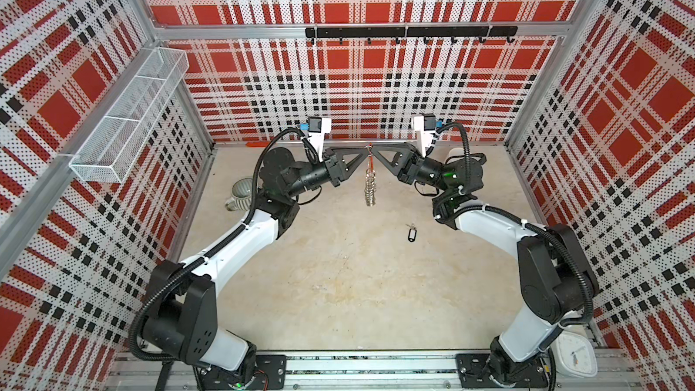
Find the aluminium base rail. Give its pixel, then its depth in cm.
(575, 371), 72.0 cm
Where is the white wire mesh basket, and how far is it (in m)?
(135, 112), 0.790 m
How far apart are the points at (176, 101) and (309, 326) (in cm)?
84.0
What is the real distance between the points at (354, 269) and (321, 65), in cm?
65.0
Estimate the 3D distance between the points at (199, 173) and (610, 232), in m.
1.313
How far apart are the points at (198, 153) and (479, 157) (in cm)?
103.2
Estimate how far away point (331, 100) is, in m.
1.165
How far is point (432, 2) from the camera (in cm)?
88.2
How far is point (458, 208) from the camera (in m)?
0.655
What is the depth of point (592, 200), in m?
0.872
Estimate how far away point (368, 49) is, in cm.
99.6
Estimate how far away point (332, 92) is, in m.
1.139
